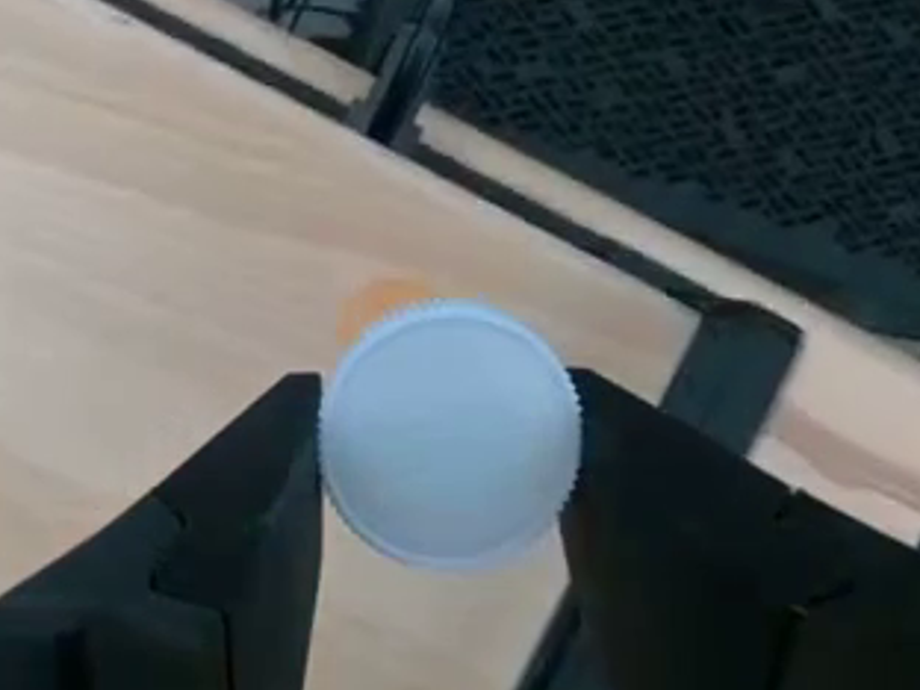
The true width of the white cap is 2.6 cm.
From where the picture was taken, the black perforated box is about 65.6 cm away.
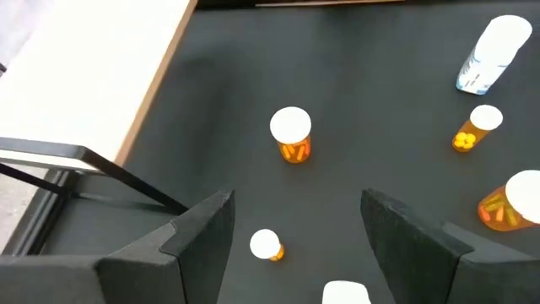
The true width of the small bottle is 3.3 cm.
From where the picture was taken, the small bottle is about 26.2 cm away.
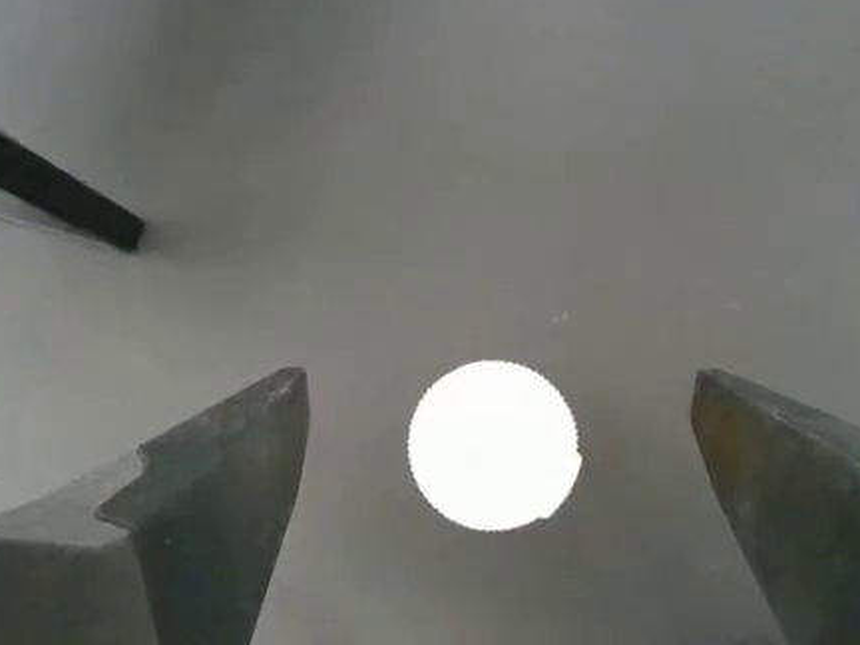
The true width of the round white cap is 2.8 cm.
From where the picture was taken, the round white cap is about 10.5 cm away.
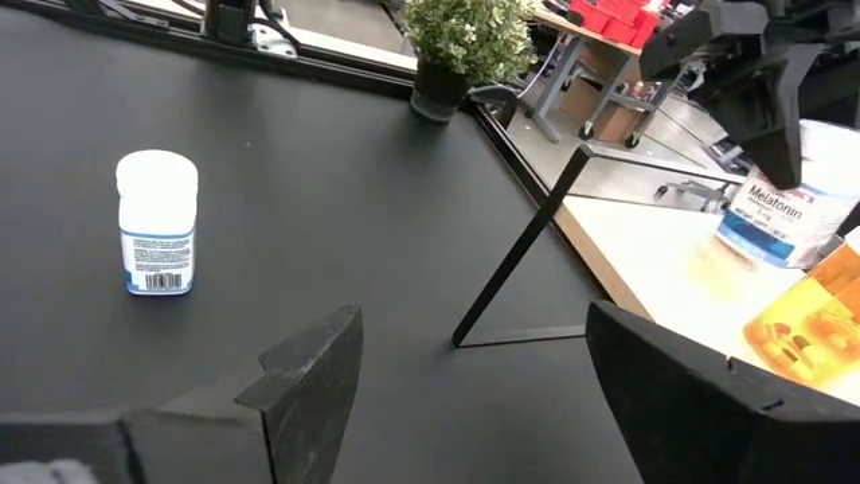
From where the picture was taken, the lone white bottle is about 24.3 cm away.
